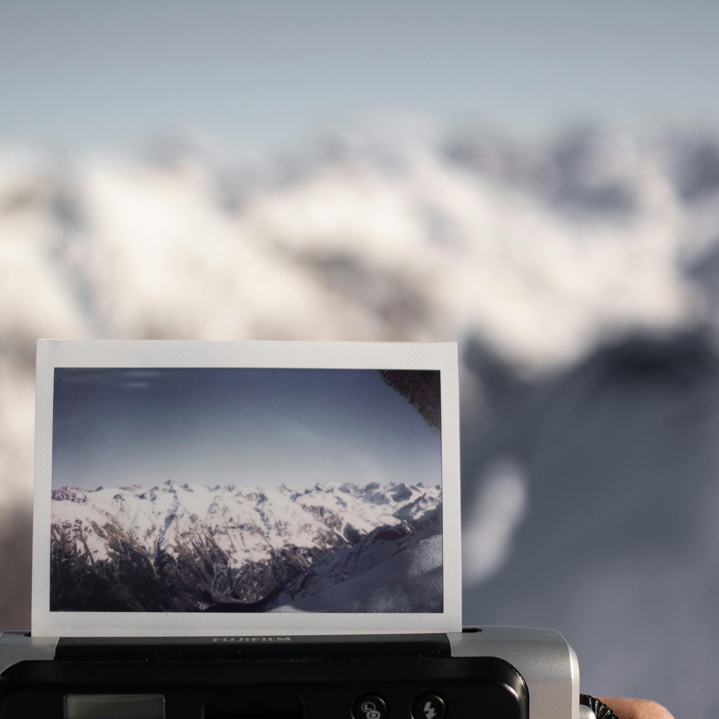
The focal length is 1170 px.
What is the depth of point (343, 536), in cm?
30.6
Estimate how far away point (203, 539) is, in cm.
30.7
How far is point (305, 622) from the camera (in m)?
0.305
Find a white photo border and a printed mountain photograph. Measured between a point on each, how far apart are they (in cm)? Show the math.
White photo border: pixel (258, 362), depth ≈ 30.8 cm
Printed mountain photograph: pixel (247, 490), depth ≈ 31.2 cm
Gap across the image ≈ 3.4 cm
Depth gap = 31.2 - 30.8 = 0.4 cm
Straight-line distance = sqrt(gap across the image^2 + depth gap^2) = sqrt(3.4^2 + 0.4^2) = 3.4 cm
